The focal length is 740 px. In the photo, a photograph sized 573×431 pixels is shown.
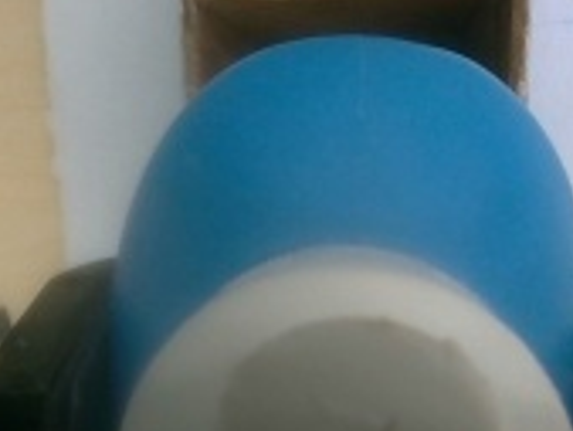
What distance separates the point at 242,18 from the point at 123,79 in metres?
0.17

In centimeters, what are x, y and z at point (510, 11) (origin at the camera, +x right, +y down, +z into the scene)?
(6.2, -5.6, 21.5)

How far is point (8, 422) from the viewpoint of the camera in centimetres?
6.9

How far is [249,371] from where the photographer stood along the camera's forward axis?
62 mm

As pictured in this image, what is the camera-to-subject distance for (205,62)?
230 millimetres

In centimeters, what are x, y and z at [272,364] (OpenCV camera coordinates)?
(-0.1, 1.3, 6.2)

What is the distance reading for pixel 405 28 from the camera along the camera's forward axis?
0.27 meters

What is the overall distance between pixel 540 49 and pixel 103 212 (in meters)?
0.24

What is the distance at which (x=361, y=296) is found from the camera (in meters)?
0.06

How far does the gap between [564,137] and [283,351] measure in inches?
13.31

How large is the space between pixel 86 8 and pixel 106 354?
1.151 feet

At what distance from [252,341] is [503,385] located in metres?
0.02

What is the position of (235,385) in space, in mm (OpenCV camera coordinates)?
(-4, 15, 62)

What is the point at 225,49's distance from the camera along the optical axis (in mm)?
247

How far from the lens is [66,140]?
16.06 inches

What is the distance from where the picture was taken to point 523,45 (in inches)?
8.37

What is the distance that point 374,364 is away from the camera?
62mm

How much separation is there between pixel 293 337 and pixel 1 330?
41.9 centimetres
